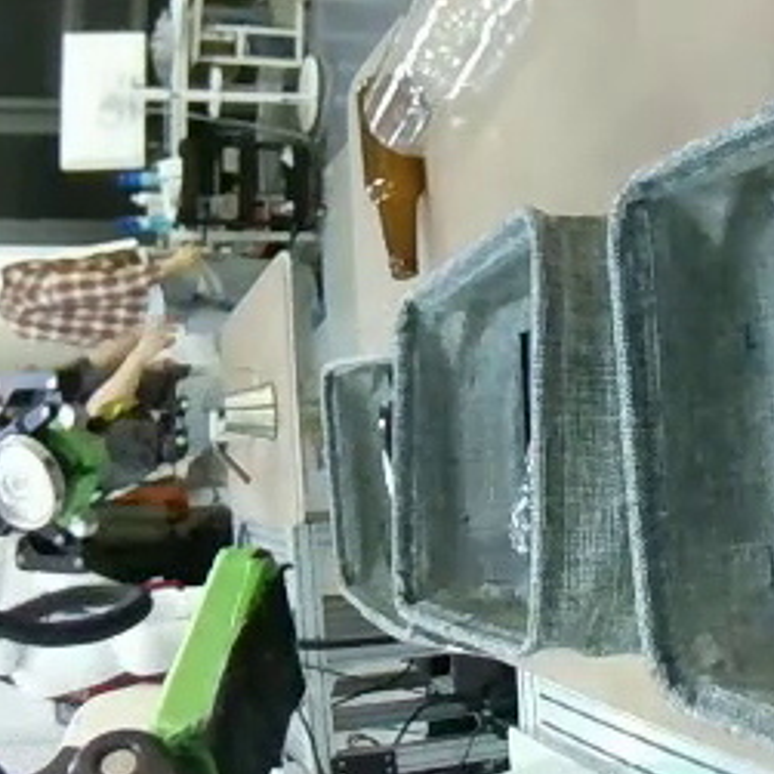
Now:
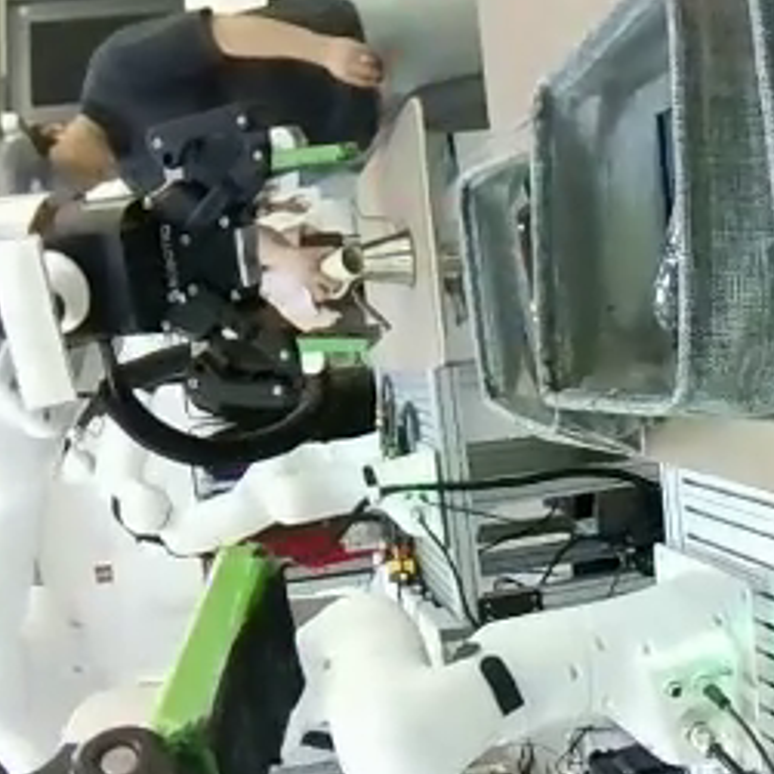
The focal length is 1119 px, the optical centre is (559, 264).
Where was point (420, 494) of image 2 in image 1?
hidden
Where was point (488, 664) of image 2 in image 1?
out of view
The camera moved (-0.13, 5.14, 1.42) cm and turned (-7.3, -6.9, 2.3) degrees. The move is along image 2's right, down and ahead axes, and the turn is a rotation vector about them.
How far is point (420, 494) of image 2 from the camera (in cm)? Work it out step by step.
Match in image 1: hidden, so can't triangulate
Depth by eye ≈ 238.8 cm
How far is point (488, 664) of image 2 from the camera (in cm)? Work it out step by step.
Match in image 1: out of view, so can't triangulate
Depth by eye ≈ 101.6 cm
